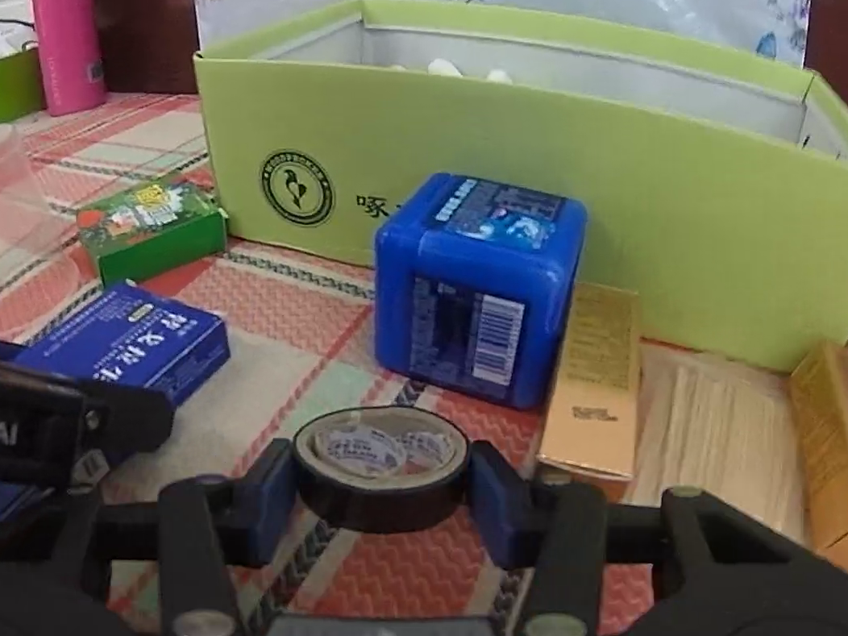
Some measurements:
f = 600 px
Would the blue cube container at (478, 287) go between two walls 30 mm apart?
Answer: no
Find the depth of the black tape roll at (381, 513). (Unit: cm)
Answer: 12.1 cm
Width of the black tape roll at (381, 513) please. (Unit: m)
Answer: 0.037 m
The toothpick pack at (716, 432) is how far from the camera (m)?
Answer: 0.166 m
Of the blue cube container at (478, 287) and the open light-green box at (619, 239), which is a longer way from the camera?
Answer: the open light-green box
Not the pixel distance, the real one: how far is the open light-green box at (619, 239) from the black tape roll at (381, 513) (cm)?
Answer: 13.0 cm
